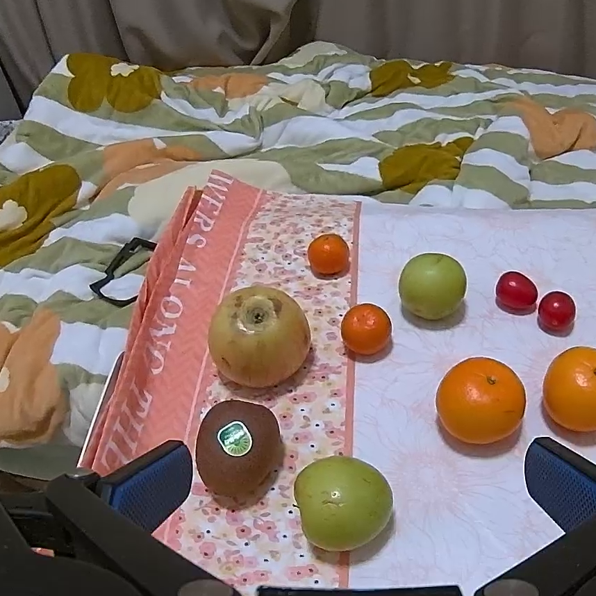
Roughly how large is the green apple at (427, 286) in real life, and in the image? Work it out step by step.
Real span ~ 5.1 cm
Edges: (398, 286), (465, 286)
Span in pixels = 465 - 398 = 67 px
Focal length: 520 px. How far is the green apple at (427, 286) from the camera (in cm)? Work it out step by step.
Distance from the camera = focal length * real span / span in pixels = 520 * 5.1 / 67 = 39.6 cm
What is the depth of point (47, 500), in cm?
8.4
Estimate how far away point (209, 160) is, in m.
0.960
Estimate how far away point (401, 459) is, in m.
0.327
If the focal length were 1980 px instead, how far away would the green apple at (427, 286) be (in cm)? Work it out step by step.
Distance from the camera = focal length * real span / span in pixels = 1980 * 5.1 / 67 = 150.7 cm
